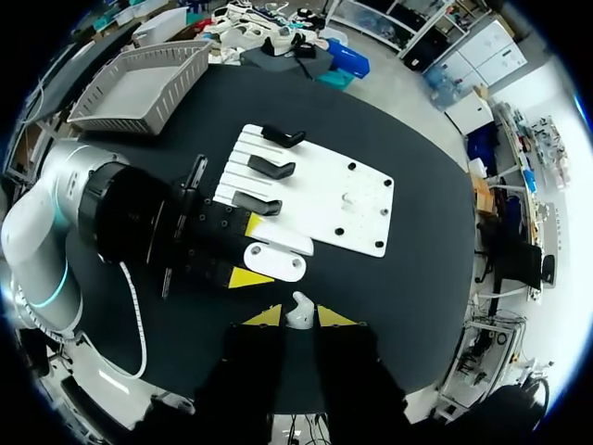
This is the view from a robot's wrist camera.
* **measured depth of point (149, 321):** 22.9 cm
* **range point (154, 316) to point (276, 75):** 53.2 cm
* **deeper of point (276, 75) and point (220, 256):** point (276, 75)
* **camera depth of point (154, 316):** 23.3 cm
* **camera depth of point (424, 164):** 39.4 cm
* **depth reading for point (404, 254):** 34.7 cm
